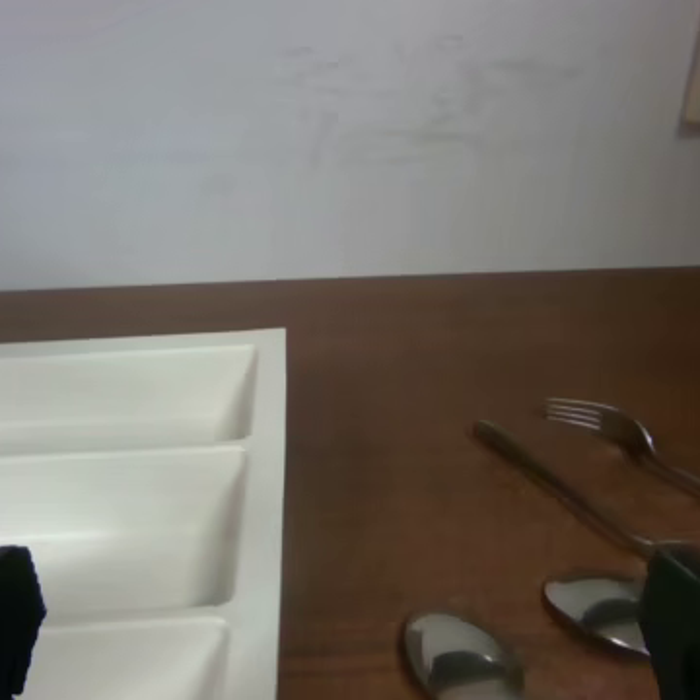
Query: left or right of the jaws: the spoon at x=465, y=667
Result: right
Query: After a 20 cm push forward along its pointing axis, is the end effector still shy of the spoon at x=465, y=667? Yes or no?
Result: no
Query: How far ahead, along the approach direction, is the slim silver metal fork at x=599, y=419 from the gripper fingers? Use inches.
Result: about 11.1 in
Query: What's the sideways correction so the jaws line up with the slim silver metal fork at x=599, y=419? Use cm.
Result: right: 17.1 cm
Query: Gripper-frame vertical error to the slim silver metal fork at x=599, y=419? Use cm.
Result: down: 14.0 cm
